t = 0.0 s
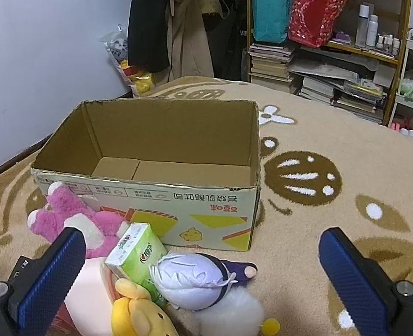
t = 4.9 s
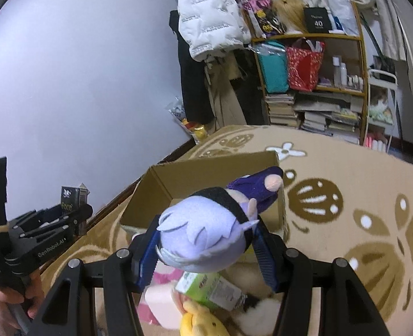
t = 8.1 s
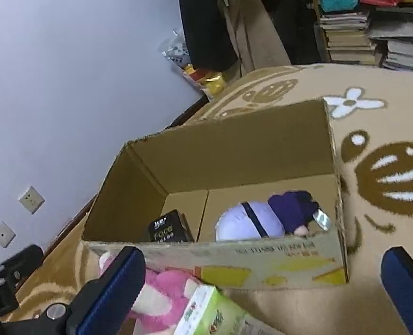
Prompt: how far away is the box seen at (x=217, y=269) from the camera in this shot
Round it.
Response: I'd say 23 centimetres.

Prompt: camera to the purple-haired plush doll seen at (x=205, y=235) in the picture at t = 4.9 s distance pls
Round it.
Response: Estimated at 8 centimetres.

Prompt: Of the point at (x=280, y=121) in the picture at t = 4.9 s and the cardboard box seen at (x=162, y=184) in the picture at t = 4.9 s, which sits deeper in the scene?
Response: The farther one is the point at (x=280, y=121) in the picture at t = 4.9 s.

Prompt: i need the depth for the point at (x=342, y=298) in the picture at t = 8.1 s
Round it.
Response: 22 centimetres or so.

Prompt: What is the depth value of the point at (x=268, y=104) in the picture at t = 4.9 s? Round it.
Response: 104 centimetres or so.

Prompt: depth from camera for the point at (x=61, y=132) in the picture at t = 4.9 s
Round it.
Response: Its depth is about 79 centimetres.

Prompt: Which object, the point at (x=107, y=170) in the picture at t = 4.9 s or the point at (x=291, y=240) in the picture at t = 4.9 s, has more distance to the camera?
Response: Farther: the point at (x=107, y=170) in the picture at t = 4.9 s

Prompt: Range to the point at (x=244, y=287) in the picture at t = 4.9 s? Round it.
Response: That's 21 centimetres.

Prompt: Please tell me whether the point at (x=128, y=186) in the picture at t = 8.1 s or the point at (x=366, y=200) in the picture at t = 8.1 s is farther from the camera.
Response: Farther: the point at (x=128, y=186) in the picture at t = 8.1 s

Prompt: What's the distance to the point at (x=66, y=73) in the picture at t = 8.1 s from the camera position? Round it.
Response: Maybe 101 centimetres.

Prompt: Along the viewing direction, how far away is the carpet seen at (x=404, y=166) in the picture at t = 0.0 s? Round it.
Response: Its depth is about 38 centimetres.

